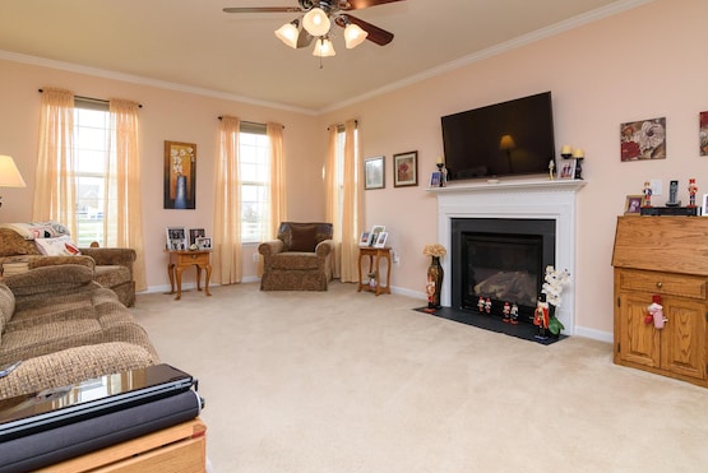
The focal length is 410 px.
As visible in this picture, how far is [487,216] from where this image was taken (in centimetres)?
411

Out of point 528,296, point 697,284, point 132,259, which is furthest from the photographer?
point 132,259

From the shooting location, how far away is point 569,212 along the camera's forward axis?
3.44 meters

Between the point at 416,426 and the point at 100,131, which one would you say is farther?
the point at 100,131

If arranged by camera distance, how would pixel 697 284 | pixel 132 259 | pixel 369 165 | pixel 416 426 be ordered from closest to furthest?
pixel 416 426 < pixel 697 284 < pixel 132 259 < pixel 369 165

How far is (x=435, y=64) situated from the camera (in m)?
4.49

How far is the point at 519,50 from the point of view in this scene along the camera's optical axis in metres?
3.81

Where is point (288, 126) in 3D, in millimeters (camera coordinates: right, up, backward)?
(-1011, 1727, -6474)

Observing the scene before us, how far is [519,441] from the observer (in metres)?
1.86

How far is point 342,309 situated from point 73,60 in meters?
4.05

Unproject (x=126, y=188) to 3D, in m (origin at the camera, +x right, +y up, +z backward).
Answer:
(-2.75, 0.59, -5.12)

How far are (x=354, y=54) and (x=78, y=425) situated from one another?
161 inches

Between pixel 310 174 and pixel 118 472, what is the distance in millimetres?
6023

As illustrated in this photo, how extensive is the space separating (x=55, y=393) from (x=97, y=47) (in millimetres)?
4432

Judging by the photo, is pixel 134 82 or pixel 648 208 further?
pixel 134 82

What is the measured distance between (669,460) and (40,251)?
192 inches

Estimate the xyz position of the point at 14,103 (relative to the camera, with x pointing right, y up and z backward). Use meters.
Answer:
(-3.61, 1.42, -4.54)

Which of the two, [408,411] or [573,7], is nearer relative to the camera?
[408,411]

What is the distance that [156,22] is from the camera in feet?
12.0

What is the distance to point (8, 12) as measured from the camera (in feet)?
11.7

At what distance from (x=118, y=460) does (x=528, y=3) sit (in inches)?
147

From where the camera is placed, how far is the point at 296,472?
66.9 inches

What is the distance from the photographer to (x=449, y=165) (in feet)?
14.6
